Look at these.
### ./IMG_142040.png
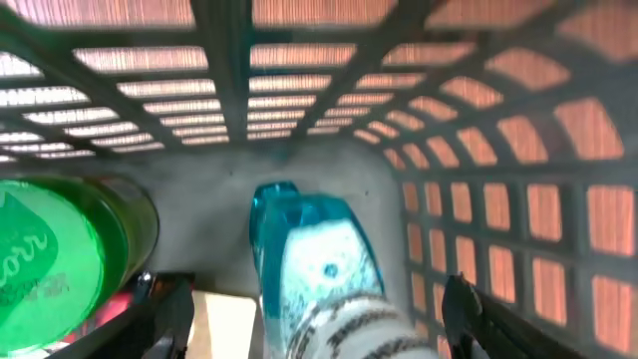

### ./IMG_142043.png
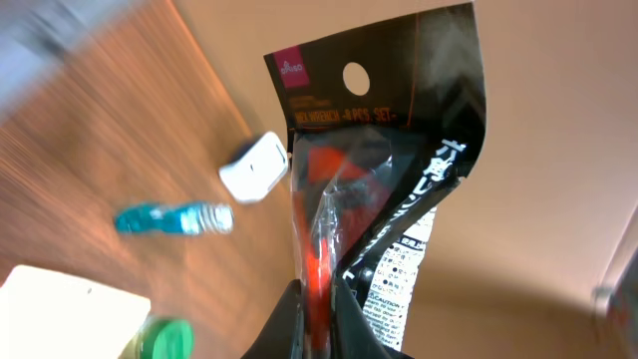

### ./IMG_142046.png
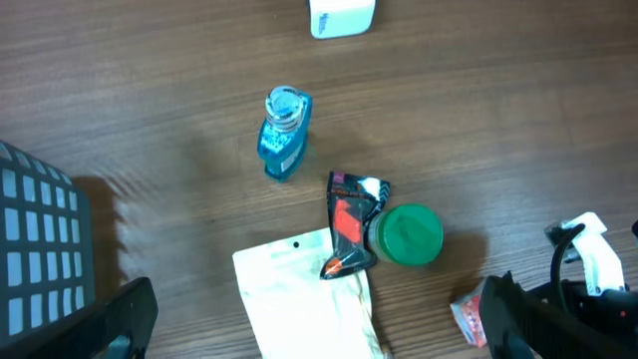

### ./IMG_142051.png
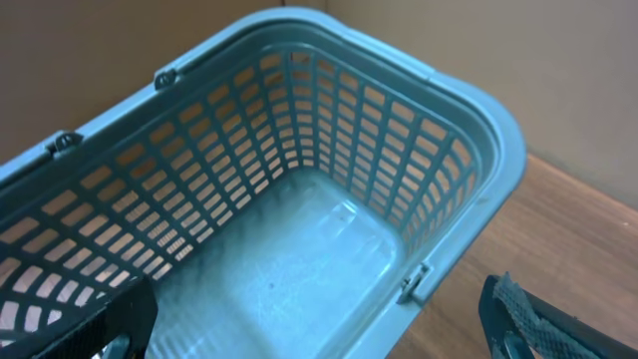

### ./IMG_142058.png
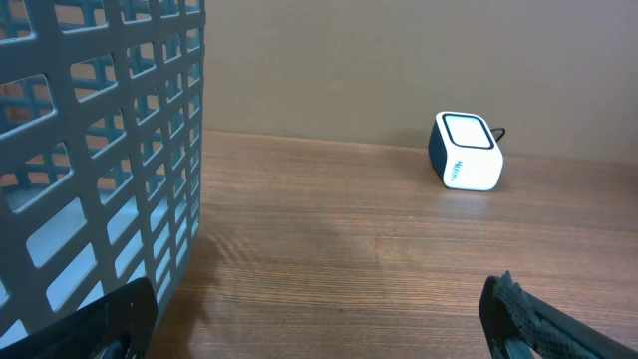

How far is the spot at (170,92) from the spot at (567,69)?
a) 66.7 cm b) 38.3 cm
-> a)
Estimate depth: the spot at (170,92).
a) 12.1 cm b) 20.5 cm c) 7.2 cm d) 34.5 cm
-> b)
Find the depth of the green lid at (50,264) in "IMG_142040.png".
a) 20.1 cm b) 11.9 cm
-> b)
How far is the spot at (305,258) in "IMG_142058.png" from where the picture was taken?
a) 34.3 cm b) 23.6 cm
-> a)
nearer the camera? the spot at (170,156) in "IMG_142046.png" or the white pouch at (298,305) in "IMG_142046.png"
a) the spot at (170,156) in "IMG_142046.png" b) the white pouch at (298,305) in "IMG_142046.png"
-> b)
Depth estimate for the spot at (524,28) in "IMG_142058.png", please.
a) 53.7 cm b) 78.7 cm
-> a)
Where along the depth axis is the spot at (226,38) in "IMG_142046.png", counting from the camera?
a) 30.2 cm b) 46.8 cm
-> b)
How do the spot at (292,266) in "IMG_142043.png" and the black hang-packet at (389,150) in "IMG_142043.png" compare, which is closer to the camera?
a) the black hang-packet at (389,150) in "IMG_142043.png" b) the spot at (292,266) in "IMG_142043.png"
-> a)
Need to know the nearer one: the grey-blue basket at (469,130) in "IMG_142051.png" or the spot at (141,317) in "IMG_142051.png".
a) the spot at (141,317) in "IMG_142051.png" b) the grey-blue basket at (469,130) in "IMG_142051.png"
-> a)
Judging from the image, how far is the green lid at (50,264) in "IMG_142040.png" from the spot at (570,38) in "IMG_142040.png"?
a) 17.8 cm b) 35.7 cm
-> a)
